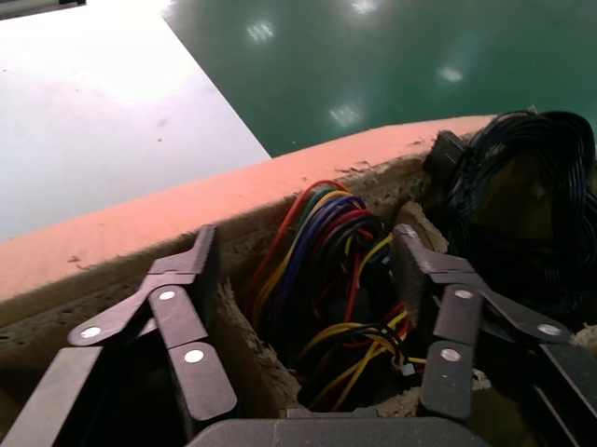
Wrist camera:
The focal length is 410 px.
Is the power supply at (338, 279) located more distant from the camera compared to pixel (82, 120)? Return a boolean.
false

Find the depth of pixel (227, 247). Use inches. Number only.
6.8

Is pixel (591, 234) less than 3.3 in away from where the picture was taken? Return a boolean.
false

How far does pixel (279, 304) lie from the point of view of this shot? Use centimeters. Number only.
17.1

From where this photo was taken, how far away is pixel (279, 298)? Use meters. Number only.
0.171

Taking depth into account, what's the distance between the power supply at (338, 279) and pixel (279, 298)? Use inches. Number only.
1.1

